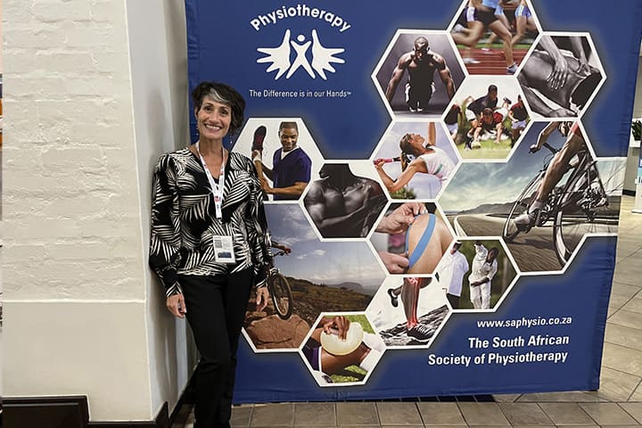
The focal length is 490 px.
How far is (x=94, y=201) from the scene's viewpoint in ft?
5.65

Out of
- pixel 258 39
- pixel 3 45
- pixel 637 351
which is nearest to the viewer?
pixel 3 45

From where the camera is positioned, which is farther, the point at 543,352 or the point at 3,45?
the point at 543,352

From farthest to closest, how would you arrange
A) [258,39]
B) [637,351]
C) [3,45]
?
[637,351]
[258,39]
[3,45]

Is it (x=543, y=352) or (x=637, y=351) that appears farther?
(x=637, y=351)

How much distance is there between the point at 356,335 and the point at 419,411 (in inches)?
18.1

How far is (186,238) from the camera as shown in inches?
72.1

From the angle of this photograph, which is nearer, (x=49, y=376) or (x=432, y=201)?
(x=49, y=376)

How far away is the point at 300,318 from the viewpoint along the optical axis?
222 centimetres

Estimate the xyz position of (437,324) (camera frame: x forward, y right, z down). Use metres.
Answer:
(2.27, 0.54, 0.51)

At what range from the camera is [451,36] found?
2.09m

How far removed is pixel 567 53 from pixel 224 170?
61.9 inches

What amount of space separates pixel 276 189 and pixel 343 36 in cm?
71

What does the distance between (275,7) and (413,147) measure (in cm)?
83

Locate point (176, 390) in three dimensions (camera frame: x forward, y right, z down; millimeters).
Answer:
(2148, -638, 776)

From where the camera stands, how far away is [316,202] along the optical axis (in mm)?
2139

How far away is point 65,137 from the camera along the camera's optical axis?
1682 millimetres

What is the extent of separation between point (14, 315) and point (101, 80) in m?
0.90

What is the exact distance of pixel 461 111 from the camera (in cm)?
214

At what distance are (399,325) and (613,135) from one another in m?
1.29

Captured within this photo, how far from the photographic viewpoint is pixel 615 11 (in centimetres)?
213

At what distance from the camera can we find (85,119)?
66.0 inches

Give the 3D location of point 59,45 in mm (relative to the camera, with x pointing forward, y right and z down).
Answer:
(1639, -879, -568)
